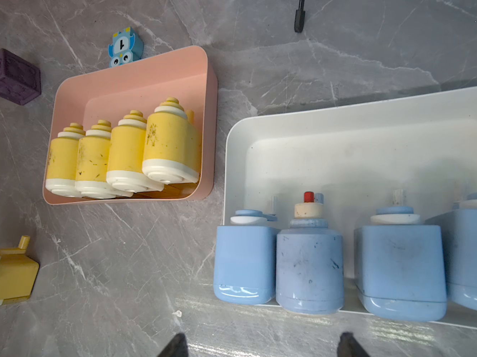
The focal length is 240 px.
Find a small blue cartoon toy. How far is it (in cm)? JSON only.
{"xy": [126, 51], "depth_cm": 37.5}
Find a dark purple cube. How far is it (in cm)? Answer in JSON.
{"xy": [11, 78], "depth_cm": 41.5}
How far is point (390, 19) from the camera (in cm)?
27.7
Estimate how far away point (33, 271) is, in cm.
38.9
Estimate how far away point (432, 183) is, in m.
0.240
